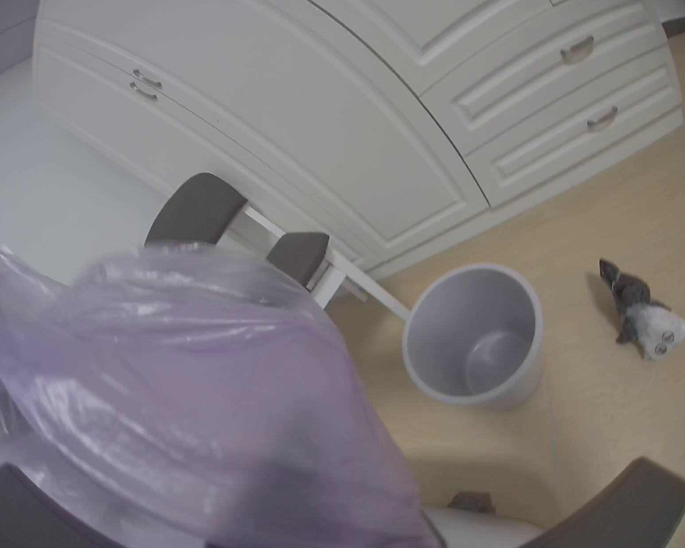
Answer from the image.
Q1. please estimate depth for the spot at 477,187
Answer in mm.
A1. approx. 565 millimetres

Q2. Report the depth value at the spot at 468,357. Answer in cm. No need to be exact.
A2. approx. 50 centimetres

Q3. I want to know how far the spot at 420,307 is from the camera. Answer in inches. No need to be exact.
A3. approx. 17 inches

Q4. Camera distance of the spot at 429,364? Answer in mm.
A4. approx. 410 millimetres

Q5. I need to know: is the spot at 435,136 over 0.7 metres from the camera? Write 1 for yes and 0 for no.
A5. 0

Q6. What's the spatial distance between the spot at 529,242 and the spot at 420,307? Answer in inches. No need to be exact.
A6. approx. 16 inches

